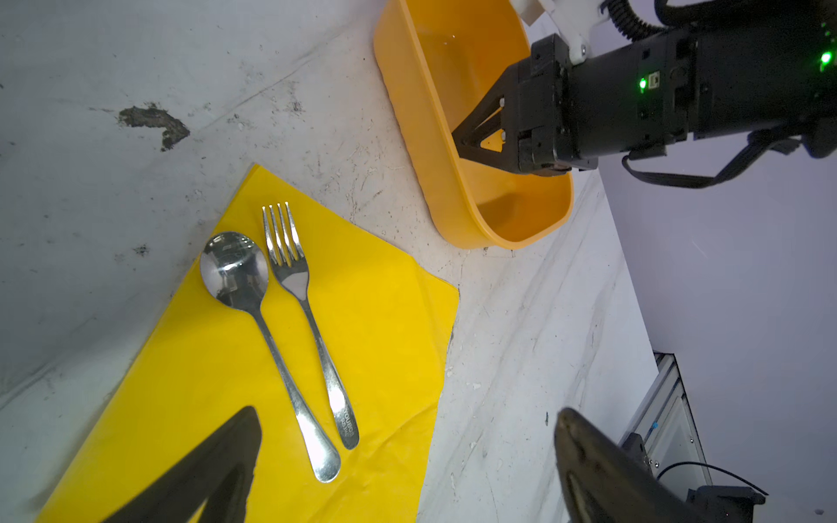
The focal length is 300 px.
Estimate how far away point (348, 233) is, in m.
0.233
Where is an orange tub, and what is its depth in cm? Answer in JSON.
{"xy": [446, 44], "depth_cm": 33.5}
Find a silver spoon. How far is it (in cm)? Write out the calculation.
Location: (233, 266)
Opposite edges: (216, 235), (336, 475)
Span in the image = √((336 − 216)² + (475 − 235)²) = 268 px
Physical span ≈ 16.5 cm
Depth = focal length × physical span / span in the image = 300 × 16.5 / 268 = 18.5 cm
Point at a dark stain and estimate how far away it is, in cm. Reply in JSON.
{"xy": [135, 117], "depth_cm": 17.3}
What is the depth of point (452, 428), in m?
0.260
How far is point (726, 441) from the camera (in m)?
0.532
